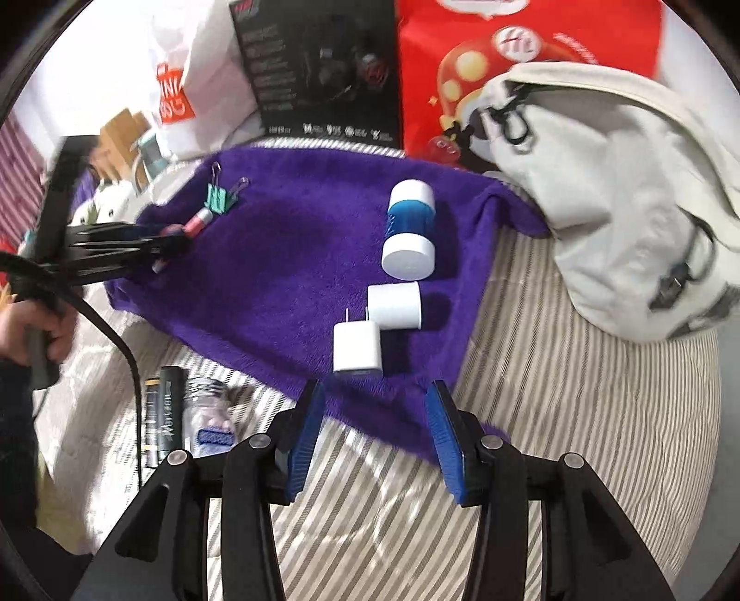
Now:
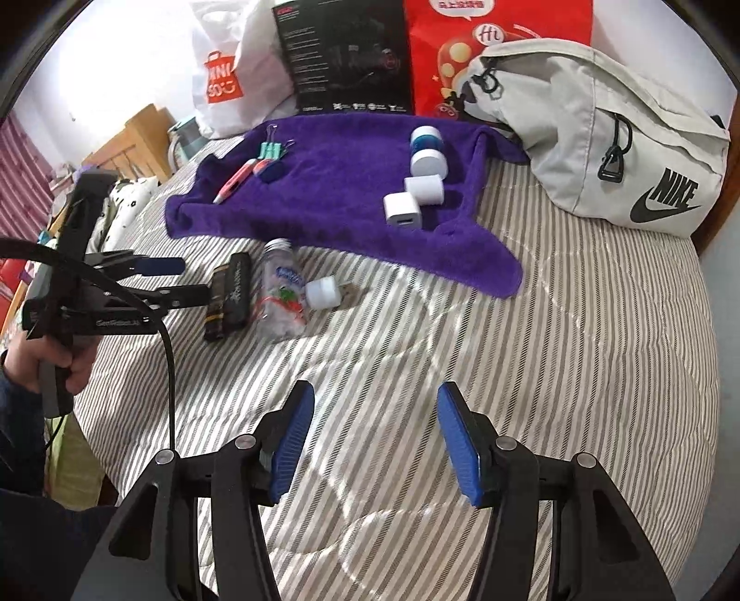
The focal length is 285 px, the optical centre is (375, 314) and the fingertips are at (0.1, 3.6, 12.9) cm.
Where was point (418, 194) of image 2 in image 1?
[384, 321]
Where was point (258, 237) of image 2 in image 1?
[191, 346]
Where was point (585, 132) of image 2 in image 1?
[650, 239]
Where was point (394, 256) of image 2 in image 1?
[343, 414]
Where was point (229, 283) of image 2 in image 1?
[161, 410]
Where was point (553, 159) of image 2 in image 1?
[591, 259]
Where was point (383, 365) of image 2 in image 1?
[323, 545]
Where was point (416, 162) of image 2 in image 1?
[389, 255]
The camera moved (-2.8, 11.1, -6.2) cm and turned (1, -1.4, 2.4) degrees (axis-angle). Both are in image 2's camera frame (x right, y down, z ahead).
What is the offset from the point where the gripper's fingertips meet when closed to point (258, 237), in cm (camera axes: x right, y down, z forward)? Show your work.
Match in image 1: (191, 346)
Lens distortion: too large to triangulate
Depth ≈ 25.7 cm
Right of the camera ≈ -11.6 cm
Down from the camera ≈ -7.6 cm
Offset = (right, down, depth) - fingertips = (-11.6, -7.6, 25.7) - (0.1, 3.6, 12.9) = (-11.7, -11.2, 12.8) cm
Between the fingers? no
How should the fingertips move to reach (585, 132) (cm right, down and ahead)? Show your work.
Match in image 1: (650, 239)
Lens distortion: too large to triangulate
Depth ≈ 15.6 cm
Right of the camera ≈ 18.1 cm
Down from the camera ≈ -15.7 cm
Offset = (right, down, depth) - fingertips = (18.1, -15.7, 15.6) - (0.1, 3.6, 12.9) = (18.0, -19.3, 2.7) cm
Between the fingers? no
